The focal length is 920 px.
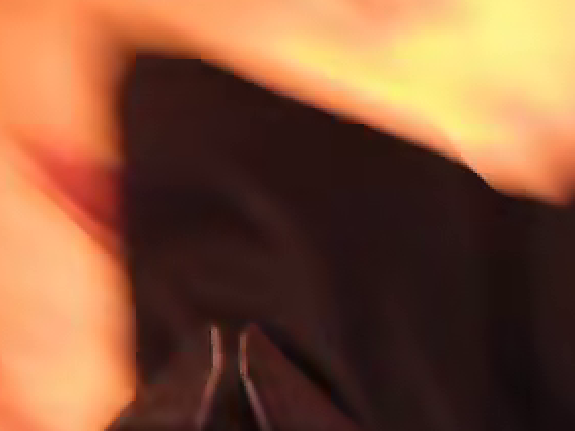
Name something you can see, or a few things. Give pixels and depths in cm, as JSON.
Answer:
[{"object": "shorts", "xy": [423, 297], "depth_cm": 31.0}]

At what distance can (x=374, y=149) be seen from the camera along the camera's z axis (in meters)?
0.332

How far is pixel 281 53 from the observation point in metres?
0.348

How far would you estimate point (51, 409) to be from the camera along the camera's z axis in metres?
0.295

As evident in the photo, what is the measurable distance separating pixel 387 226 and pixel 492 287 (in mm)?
39

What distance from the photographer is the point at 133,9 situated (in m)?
0.357

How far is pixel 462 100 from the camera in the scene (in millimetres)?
340

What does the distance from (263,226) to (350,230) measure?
3.0 centimetres

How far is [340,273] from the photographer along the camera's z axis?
1.028ft

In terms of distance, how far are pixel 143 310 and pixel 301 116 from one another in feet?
0.299

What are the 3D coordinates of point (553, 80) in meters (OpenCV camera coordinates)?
(0.096, -0.050, 0.344)

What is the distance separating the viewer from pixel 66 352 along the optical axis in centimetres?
30.3

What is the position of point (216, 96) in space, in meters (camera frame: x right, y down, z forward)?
(-0.026, -0.044, 0.341)

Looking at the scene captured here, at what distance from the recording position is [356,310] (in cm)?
30.8

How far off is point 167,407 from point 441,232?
22.6 centimetres
